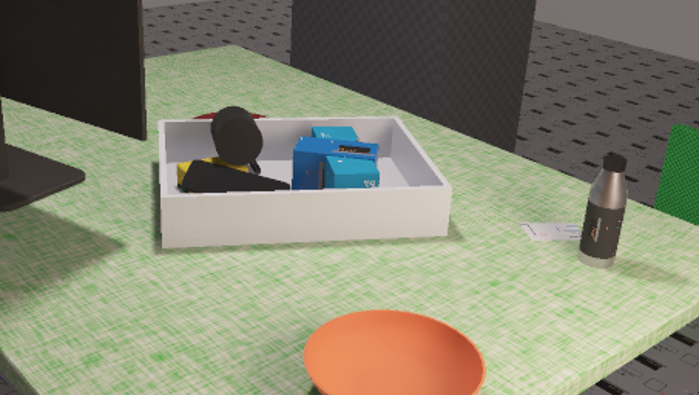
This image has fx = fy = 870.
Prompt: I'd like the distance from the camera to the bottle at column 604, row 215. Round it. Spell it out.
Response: one hundred fifteen centimetres

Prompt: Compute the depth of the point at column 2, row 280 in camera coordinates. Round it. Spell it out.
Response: one hundred seven centimetres

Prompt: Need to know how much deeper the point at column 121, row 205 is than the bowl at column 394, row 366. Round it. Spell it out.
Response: thirty-three centimetres

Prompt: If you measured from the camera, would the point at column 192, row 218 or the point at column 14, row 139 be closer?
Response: the point at column 192, row 218

